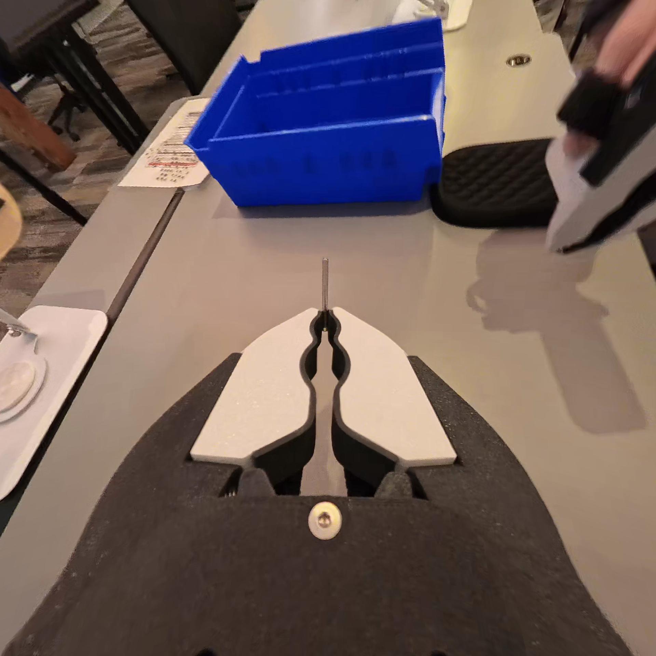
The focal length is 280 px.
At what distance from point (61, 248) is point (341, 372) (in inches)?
95.94

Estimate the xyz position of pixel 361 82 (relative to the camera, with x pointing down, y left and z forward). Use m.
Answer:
(-0.357, -0.049, 0.401)

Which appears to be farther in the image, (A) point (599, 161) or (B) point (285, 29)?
(B) point (285, 29)

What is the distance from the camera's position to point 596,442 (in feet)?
0.67

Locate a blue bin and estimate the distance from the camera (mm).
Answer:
(319, 170), 326 mm

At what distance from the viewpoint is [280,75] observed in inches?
16.34

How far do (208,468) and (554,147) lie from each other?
257 mm

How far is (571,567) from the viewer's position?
4.8 centimetres

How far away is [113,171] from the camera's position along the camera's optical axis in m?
2.06

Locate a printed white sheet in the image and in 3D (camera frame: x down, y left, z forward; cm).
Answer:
[166,166], at (-29.7, 29.7, 50.8)

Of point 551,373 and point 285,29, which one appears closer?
point 551,373

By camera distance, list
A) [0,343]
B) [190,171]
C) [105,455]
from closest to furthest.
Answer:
[105,455] < [0,343] < [190,171]

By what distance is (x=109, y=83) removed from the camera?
1820 mm

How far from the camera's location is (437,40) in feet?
1.16

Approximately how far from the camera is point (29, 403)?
1.062 ft

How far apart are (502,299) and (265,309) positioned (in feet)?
0.81

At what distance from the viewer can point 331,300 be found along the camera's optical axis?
1.009 feet

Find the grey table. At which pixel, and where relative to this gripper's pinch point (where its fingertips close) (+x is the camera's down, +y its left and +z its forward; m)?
[248,284], offset (-0.047, 0.098, 0.198)

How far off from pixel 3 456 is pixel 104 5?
22.662 feet

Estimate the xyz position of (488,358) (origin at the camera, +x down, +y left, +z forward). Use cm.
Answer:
(2.7, -14.4, 24.6)
